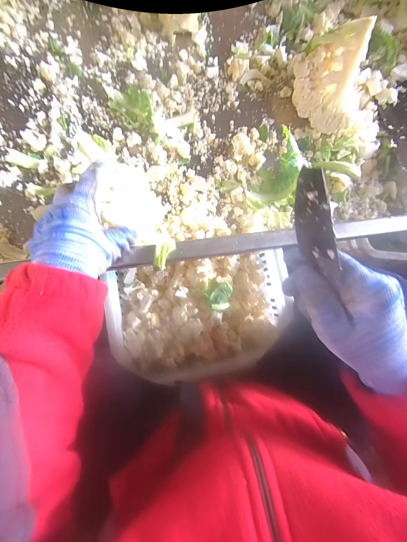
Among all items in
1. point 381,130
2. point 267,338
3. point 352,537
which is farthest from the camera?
point 267,338

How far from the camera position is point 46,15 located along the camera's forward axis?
1.119 ft

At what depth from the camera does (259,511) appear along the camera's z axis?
153 millimetres

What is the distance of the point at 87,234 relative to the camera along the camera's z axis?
0.22m

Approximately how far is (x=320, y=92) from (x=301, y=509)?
1.475 ft

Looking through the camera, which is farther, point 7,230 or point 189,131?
point 189,131

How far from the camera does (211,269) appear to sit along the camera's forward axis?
48.3 cm

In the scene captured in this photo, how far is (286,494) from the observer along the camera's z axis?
157 mm

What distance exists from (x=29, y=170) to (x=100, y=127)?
0.365ft

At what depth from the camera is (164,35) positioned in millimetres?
357

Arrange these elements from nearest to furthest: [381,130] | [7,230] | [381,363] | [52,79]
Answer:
[381,363] < [7,230] < [52,79] < [381,130]

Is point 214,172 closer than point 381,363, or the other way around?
point 381,363

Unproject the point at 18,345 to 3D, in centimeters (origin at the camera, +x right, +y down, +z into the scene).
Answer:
(-13.4, 5.3, 17.2)

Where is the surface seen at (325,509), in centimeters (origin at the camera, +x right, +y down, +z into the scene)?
(7.5, 14.8, 14.8)

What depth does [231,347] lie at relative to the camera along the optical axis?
1.614 feet

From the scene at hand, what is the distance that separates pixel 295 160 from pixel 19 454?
1.302 ft

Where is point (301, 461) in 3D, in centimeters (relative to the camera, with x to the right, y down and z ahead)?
(7.2, 14.1, 17.7)

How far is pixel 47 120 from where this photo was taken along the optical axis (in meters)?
0.33

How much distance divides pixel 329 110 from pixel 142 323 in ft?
1.50

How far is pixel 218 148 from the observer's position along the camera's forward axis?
354mm

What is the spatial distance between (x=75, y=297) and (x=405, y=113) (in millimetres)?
529

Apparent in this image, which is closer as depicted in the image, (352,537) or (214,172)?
(352,537)

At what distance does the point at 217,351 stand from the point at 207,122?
0.41 m
